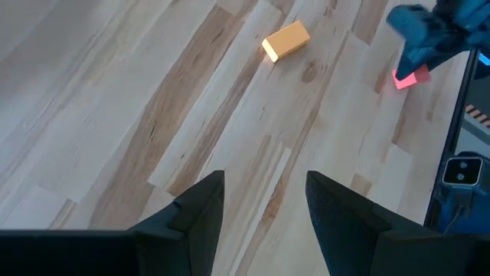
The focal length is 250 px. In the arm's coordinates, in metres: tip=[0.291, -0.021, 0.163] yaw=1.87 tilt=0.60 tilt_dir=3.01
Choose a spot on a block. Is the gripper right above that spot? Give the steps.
Block: at (289, 38)
Spot straight below the gripper: (213, 187)
Error right in the image: about 0.090 m
Error up in the image: about 0.187 m
Image right, in the arm's axes = (cos(yaw), sin(yaw)) = (cos(1.87), sin(1.87)) = (-0.295, 0.956)
Image up, in the arm's axes = (-sin(yaw), cos(yaw)) = (-0.956, -0.295)
Move = error right * image right + error up * image up = 0.090 * (-0.295, 0.956) + 0.187 * (-0.956, -0.295) = (-0.205, 0.031) m
Target = tip + move = (0.291, -0.021) + (-0.205, 0.031) = (0.086, 0.010) m
Distance to move = sqrt((-0.205)^2 + 0.031^2) = 0.207 m
Lined up (within 0.02 m)? 0.207 >= 0.02, so no
